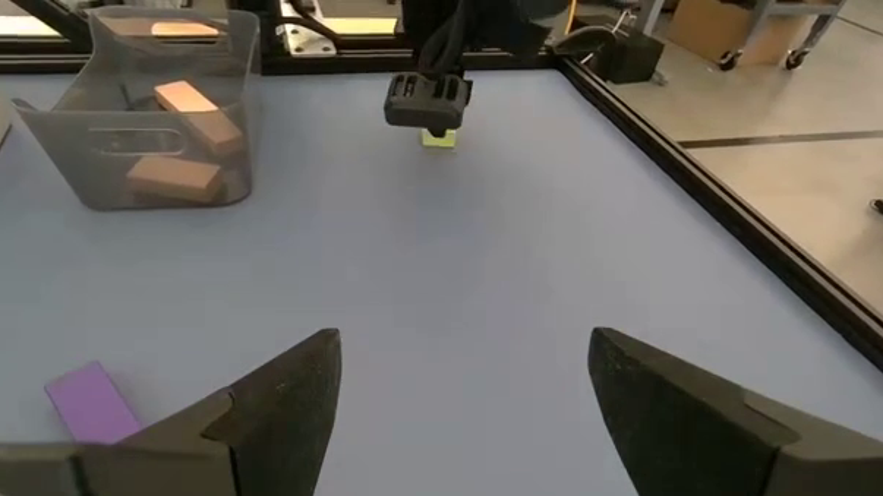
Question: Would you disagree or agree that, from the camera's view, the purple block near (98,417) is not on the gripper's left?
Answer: disagree

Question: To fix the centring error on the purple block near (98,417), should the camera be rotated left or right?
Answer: left

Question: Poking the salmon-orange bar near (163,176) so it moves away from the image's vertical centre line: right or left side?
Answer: right

